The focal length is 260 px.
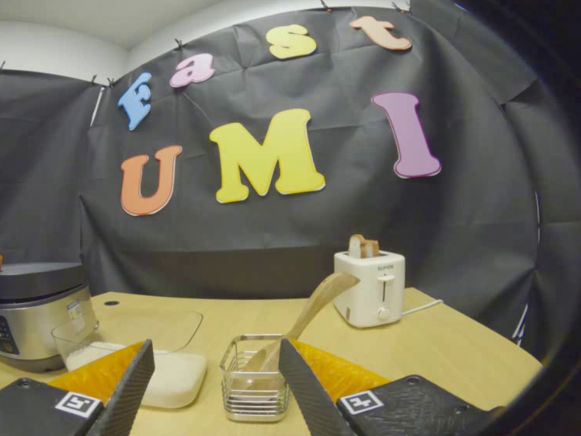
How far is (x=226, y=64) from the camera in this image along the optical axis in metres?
0.891

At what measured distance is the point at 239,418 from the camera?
192 mm

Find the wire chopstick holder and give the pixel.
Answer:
[253, 387]

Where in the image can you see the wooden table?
(455, 343)

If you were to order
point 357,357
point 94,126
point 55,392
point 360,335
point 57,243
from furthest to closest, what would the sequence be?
point 94,126
point 57,243
point 360,335
point 357,357
point 55,392

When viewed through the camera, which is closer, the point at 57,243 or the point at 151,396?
the point at 151,396

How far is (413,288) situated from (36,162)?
1648mm

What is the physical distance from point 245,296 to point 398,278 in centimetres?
48.5

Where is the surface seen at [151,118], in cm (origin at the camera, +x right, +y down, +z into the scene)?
(-58.5, -54.9, 97.2)

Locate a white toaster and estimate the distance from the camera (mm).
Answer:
(370, 286), 474 mm

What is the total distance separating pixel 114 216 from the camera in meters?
0.888

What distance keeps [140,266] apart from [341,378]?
0.969 m

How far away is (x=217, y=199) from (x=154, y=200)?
280mm

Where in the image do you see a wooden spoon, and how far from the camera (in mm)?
[315, 305], 233 mm

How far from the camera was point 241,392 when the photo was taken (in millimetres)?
198

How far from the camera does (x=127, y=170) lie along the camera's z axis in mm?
936

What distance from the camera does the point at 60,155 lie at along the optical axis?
869 mm

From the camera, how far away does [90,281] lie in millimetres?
880

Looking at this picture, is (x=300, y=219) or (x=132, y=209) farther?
(x=132, y=209)

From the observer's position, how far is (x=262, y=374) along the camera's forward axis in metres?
0.198

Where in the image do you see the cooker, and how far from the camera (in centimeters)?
[24, 313], 16.9 centimeters

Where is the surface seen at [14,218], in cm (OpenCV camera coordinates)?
(-114.6, -5.6, 60.5)
